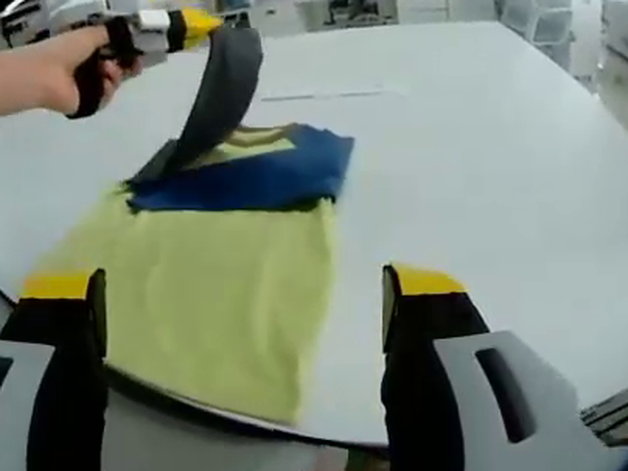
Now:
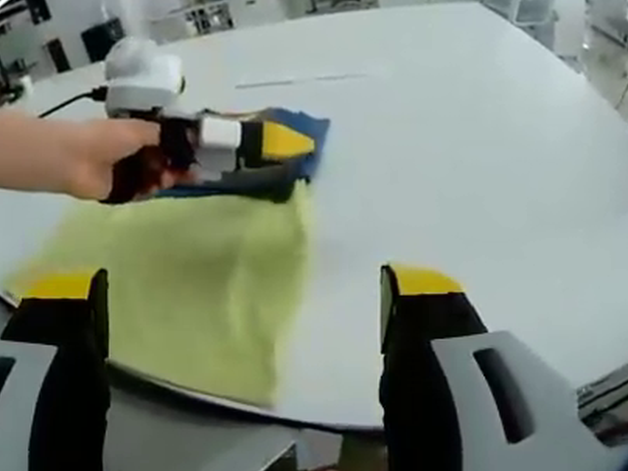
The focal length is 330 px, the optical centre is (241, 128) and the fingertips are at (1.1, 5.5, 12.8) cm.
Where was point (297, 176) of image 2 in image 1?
[322, 194]
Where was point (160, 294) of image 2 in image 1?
[179, 306]
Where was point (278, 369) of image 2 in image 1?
[302, 386]
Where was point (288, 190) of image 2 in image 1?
[311, 207]
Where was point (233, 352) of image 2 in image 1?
[257, 368]
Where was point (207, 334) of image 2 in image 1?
[228, 350]
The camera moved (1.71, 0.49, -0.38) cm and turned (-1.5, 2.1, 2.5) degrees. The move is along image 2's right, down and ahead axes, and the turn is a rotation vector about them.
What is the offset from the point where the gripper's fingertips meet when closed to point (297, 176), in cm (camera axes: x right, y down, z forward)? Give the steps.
Same point in image 1: (322, 194)
Lens distortion: too large to triangulate
Depth by eye ≈ 37.2 cm
Right of the camera = (x - centre x) × depth / focal length = (297 - 241) × 37.2 / 330 = 6.3 cm
Down from the camera = (y - centre y) × depth / focal length = (176 - 128) × 37.2 / 330 = 5.4 cm
From the fingertips = (right, down, depth) - fingertips = (6.3, 5.4, 37.2) - (1.1, 5.5, 12.8) = (5.2, -0.1, 24.4) cm
Would closing now pinch that exact spot? no
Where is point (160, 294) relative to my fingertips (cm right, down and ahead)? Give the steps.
Same point in image 1: (179, 306)
Lens distortion: too large to triangulate
Depth by eye ≈ 28.5 cm
Right of the camera ≈ -7.9 cm
Down from the camera ≈ 16.1 cm
From the fingertips = (right, down, depth) - fingertips = (-7.9, 16.1, 28.5) - (1.1, 5.5, 12.8) = (-9.0, 10.6, 15.7) cm
Would closing now pinch that exact spot? no
